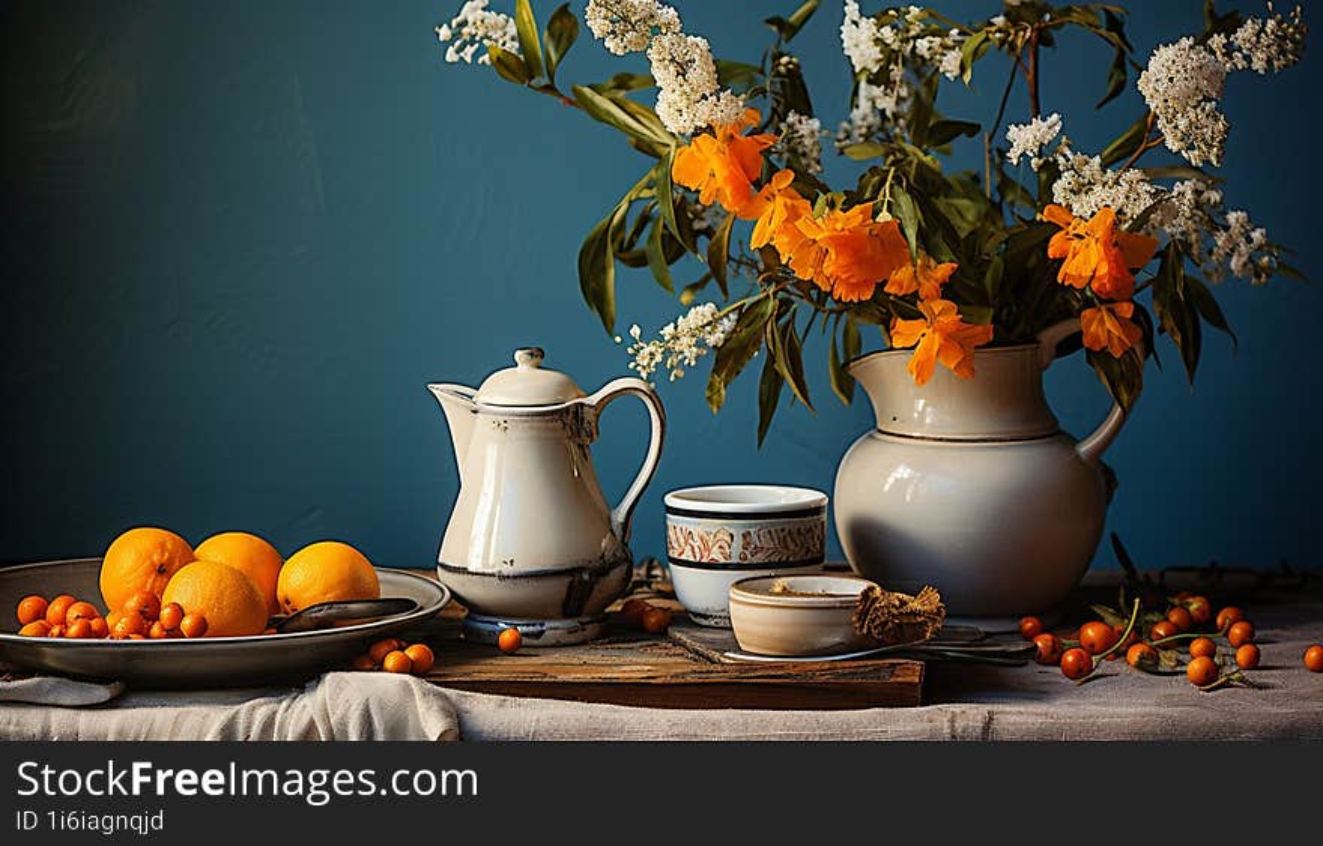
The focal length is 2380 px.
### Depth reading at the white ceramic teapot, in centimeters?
181

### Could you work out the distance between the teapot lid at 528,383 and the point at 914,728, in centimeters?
43

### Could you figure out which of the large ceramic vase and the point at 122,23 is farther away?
point at 122,23

